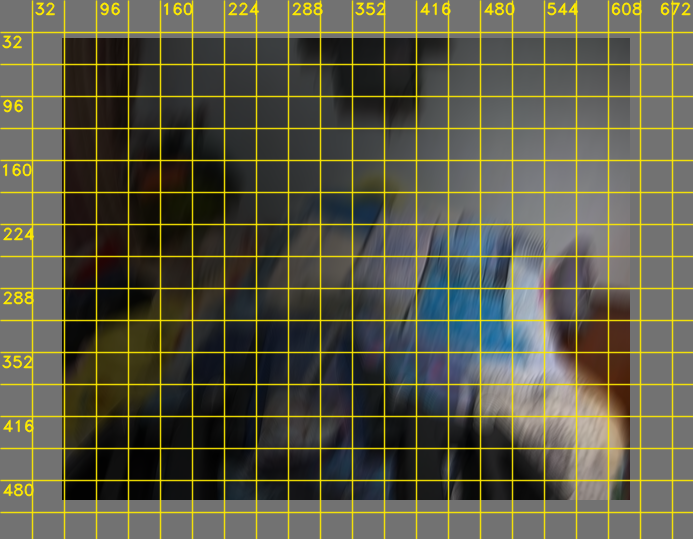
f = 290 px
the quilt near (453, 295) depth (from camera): 65.8 cm
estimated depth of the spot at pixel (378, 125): 135.3 cm
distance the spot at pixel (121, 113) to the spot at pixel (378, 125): 178.1 cm
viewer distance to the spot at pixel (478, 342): 52.2 cm
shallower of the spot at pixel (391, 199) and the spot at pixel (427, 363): the spot at pixel (427, 363)
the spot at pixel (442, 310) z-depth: 61.4 cm
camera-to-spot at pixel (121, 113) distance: 140.8 cm
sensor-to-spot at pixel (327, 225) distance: 78.9 cm
